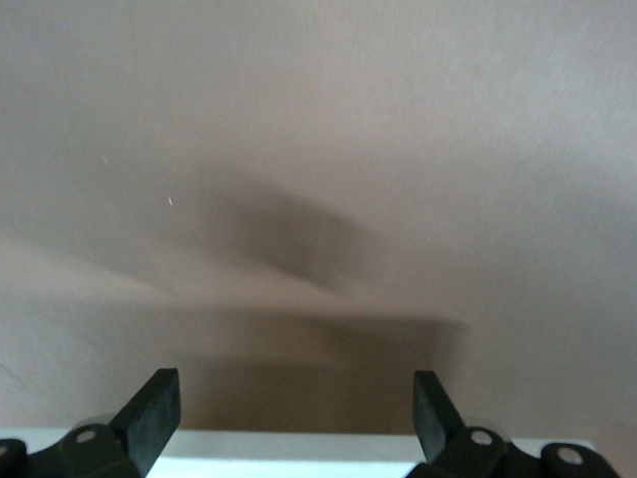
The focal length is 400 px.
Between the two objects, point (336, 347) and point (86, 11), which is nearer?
point (86, 11)

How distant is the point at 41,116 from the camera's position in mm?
185

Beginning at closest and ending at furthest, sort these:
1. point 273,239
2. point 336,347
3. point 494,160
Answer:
point 494,160, point 273,239, point 336,347

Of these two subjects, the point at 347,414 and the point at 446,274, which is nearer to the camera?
the point at 446,274

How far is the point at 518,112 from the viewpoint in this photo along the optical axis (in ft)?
0.579

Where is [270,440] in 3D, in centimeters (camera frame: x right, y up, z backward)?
(-2.4, -10.2, -20.0)

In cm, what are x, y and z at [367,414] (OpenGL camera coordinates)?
(3.3, -11.7, -26.3)

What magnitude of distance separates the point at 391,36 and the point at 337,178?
0.215 feet

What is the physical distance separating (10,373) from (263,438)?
0.183 m

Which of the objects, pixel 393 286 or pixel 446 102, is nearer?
pixel 446 102

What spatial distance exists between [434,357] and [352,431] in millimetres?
82

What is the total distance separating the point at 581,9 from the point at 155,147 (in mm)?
192

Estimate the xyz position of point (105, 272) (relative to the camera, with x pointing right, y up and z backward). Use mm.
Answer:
(-119, -19, -222)

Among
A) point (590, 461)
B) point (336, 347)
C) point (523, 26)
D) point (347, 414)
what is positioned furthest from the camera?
point (347, 414)

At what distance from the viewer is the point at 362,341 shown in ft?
0.773

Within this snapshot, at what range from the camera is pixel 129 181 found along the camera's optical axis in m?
0.198

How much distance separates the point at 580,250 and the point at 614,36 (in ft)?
0.328

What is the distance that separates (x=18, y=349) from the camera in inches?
9.79

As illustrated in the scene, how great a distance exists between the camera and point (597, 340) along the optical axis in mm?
229

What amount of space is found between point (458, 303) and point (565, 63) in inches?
4.97

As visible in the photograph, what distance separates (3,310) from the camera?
23.6 centimetres

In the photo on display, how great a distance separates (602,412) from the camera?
0.835ft

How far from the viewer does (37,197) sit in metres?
0.203
